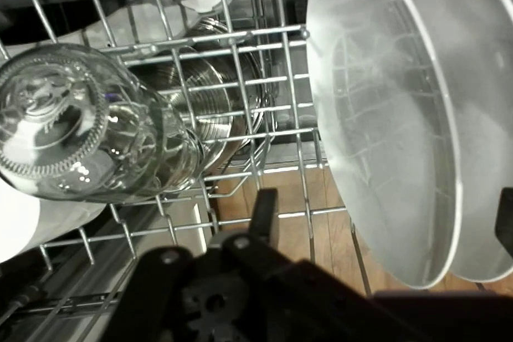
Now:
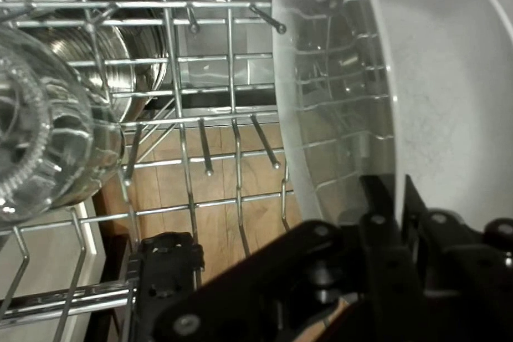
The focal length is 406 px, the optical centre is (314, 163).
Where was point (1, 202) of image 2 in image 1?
[70, 180]
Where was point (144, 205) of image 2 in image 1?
hidden
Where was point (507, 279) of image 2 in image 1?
on the gripper
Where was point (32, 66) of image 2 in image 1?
[95, 78]
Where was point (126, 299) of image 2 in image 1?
hidden
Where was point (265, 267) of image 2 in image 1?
on the gripper
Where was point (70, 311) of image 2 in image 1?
hidden
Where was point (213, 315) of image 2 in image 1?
on the gripper
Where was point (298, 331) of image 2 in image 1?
on the gripper
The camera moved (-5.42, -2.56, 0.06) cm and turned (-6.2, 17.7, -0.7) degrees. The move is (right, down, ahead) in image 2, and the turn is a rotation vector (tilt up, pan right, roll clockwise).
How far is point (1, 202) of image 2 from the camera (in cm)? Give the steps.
Match in image 1: (70, 180)
Lens distortion: small
Corrected for the turn = (70, 180) rotated by (6.2, -17.7, 0.7) degrees = (-149, 129)
Parallax in x = -149 - 1 = -150 px
Pixels from centre = -149 - 314 = -463 px
Depth = (focal length * move right - pixels from centre * move ahead) / parallax = (406 * (-5.42) - (-463) * 0.06) / (-150) = (-2200.52 - (-27.78)) / (-150) = -2172.74 / (-150) = 14.5 cm
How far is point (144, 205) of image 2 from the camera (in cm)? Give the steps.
Match in image 1: hidden, so can't triangulate
Estimated depth ≈ 98.4 cm
